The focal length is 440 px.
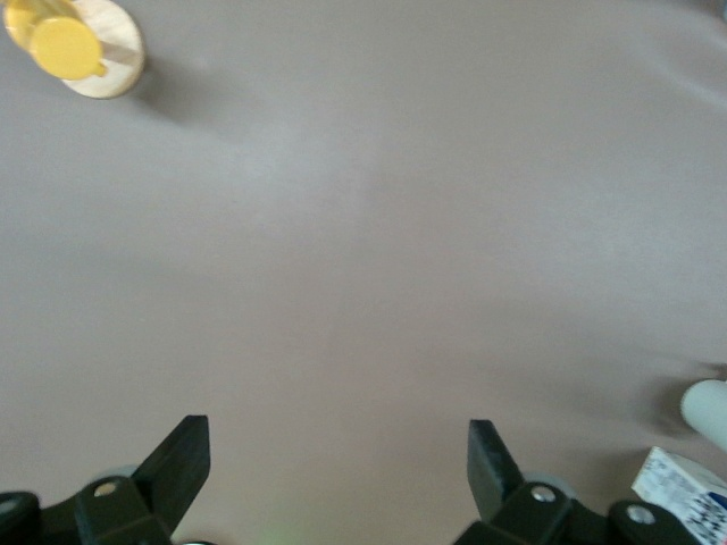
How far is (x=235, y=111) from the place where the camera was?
0.61 meters

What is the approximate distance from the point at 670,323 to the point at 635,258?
0.10 m

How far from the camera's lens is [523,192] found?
1.943 ft

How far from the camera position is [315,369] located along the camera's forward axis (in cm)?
64.6

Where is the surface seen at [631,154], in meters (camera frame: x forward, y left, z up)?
(0.575, -0.347, 0.161)

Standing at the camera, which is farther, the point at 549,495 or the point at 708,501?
the point at 708,501

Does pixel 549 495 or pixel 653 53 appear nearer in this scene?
pixel 549 495

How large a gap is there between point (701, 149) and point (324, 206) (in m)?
0.50

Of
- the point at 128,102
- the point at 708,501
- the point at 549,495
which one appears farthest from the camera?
the point at 128,102

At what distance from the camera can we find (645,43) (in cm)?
55.8

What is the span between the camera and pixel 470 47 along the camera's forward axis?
576 mm

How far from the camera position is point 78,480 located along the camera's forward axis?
0.70 m

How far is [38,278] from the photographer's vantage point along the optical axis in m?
0.67

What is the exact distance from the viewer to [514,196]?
0.59m

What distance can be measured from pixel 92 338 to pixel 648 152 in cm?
83.7

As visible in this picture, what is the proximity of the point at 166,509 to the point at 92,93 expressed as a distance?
2.198 ft

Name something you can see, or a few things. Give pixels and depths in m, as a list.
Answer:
- cup (710, 411): 0.556 m

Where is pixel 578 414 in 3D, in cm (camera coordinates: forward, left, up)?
(62.2, -30.1, -19.6)
